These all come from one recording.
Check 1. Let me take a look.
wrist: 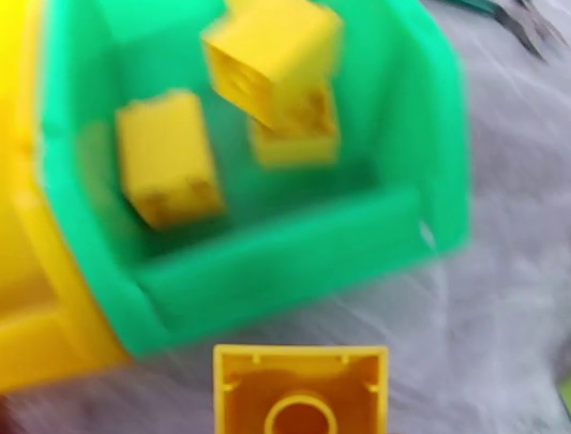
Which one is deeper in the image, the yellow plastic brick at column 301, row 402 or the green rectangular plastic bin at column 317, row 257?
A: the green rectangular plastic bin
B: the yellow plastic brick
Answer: A
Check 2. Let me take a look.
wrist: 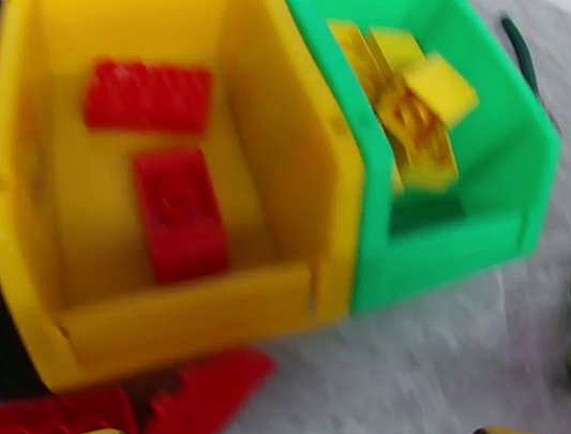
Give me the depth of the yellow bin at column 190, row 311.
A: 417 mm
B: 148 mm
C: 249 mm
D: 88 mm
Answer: B
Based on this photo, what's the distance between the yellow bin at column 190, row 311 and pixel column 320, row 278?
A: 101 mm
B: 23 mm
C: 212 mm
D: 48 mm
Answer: D
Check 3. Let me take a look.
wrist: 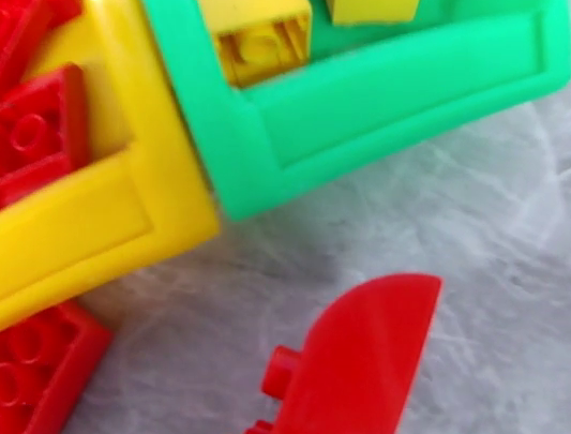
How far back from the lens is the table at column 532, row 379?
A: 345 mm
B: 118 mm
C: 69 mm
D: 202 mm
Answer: B
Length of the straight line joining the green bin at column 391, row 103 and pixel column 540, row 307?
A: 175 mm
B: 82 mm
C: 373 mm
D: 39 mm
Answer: B
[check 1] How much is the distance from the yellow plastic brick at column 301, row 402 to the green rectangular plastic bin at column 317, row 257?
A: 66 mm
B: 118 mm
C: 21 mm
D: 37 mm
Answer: A
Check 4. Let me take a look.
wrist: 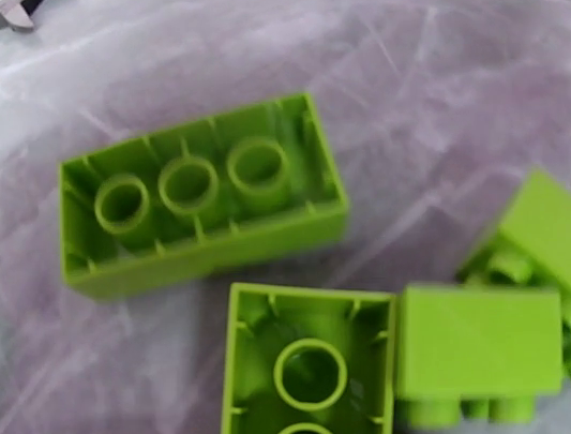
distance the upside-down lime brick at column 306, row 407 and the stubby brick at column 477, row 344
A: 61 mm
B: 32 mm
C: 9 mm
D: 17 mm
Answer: B
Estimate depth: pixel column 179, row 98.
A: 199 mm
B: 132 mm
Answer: B
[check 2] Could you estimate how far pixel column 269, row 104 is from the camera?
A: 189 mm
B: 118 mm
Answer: A
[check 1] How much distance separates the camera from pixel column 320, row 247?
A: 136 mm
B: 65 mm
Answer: A
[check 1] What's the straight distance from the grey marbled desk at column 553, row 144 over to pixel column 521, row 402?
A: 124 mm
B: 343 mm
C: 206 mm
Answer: A
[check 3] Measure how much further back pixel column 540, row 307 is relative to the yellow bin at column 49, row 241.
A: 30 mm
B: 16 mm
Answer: A
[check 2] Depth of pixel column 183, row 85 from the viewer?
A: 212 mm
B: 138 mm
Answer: A
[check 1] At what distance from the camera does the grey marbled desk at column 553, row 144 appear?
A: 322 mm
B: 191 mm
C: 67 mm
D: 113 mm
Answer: B
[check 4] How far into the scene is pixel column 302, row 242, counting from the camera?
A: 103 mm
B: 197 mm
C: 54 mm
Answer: A
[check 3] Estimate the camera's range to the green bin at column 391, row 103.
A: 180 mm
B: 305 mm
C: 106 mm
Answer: C
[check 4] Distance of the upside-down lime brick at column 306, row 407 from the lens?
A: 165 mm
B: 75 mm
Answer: B
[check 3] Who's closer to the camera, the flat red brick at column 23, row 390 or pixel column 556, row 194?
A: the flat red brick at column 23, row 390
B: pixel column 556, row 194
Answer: A
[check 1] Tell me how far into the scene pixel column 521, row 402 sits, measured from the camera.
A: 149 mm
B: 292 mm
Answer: A
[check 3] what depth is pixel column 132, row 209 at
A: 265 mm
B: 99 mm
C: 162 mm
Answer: B
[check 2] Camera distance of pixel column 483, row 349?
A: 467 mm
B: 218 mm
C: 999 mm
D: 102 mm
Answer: B
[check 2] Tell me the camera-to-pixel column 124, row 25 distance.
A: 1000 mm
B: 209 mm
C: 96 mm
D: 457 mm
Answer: B
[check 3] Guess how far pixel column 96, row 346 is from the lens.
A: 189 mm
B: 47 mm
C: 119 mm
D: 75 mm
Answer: C
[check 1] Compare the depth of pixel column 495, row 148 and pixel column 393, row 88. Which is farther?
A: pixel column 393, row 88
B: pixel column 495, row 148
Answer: B
